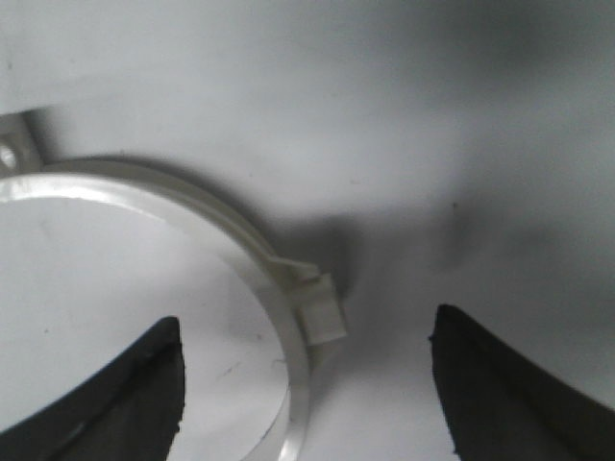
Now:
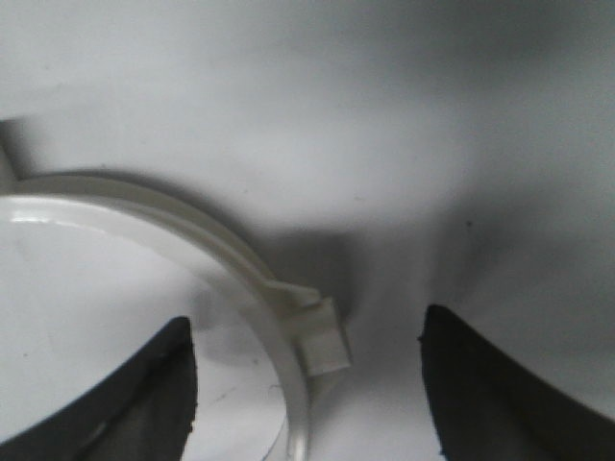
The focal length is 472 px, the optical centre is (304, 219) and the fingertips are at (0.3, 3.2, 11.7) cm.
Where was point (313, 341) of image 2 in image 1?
[312, 312]
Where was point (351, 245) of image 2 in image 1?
[350, 229]
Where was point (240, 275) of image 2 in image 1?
[247, 249]
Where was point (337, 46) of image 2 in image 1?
[336, 42]
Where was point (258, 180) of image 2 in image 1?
[262, 164]
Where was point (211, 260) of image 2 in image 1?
[222, 236]
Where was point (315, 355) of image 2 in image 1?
[315, 325]
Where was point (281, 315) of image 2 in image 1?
[284, 288]
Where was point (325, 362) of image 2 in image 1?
[324, 331]
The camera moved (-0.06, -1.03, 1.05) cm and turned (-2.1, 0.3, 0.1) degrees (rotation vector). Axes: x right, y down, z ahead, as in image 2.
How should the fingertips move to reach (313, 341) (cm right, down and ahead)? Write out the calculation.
Same point in image 1: (312, 312)
Lens distortion: small
Without the rotation = (312, 312) rotated by (2.1, -0.3, -0.1) degrees = (310, 294)
Parallax in y = 294 - 341 = -47 px
Pixels from centre = 294 - 219 = 75 px
Depth = (focal length * move down - pixels from centre * move ahead) / parallax = (472 * (-1.03) - 75 * 1.05) / (-47) = (-486.16 - 78.75) / (-47) = -564.91 / (-47) = 12.0 cm
Right of the camera = (x - centre x) * depth / focal length = (313 - 304) * 12.0 / 472 = 0.2 cm
Down from the camera = (y - centre y) * depth / focal length = (341 - 219) * 12.0 / 472 = 3.1 cm
Offset = (right, down, depth) - fingertips = (0.2, 3.1, 12.0) - (0.3, 3.2, 11.7) = (-0.1, -0.1, 0.3) cm
Between the fingers? yes
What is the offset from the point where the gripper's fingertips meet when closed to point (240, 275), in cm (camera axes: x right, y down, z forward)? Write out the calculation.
Same point in image 1: (247, 249)
Lens distortion: small
Without the rotation = (247, 249) rotated by (2.1, -0.3, -0.1) degrees = (245, 232)
Parallax in y = 232 - 275 = -43 px
Pixels from centre = 232 - 219 = 13 px
Depth = (focal length * move down - pixels from centre * move ahead) / parallax = (472 * (-1.03) - 13 * 1.05) / (-43) = (-486.16 - 13.65) / (-43) = -499.81 / (-43) = 11.6 cm
Right of the camera = (x - centre x) * depth / focal length = (240 - 304) * 11.6 / 472 = -1.6 cm
Down from the camera = (y - centre y) * depth / focal length = (275 - 219) * 11.6 / 472 = 1.4 cm
Offset = (right, down, depth) - fingertips = (-1.6, 1.4, 11.6) - (0.3, 3.2, 11.7) = (-1.9, -1.8, -0.1) cm
Between the fingers? maybe
